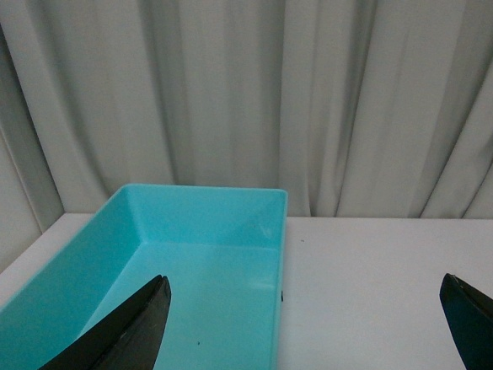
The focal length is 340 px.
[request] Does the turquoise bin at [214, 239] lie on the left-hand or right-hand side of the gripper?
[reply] left
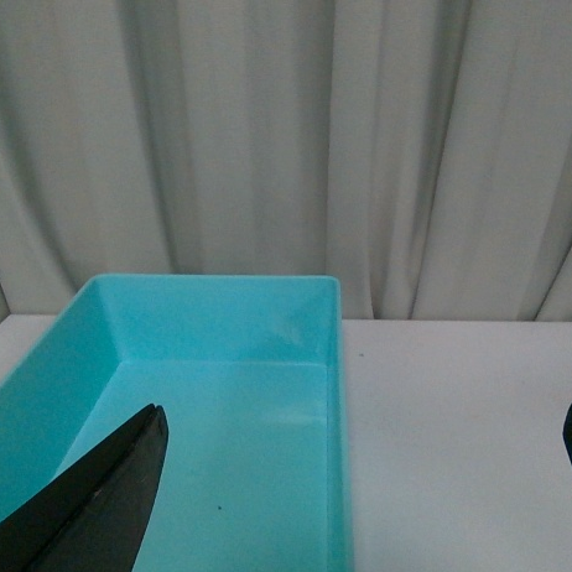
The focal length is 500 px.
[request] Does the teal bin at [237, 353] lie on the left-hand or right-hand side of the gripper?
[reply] left
